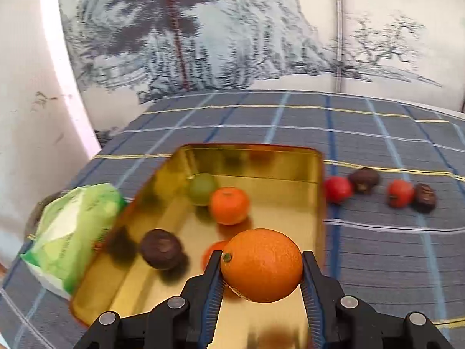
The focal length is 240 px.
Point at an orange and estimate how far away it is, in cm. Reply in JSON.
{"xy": [261, 262], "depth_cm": 9.7}
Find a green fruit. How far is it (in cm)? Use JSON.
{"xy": [201, 186], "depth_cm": 24.5}
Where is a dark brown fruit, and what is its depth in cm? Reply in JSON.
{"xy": [161, 248], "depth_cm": 19.0}
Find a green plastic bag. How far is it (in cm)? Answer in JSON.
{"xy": [78, 219], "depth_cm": 18.1}
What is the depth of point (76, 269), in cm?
15.5
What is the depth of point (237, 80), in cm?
67.9
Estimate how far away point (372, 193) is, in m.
0.264
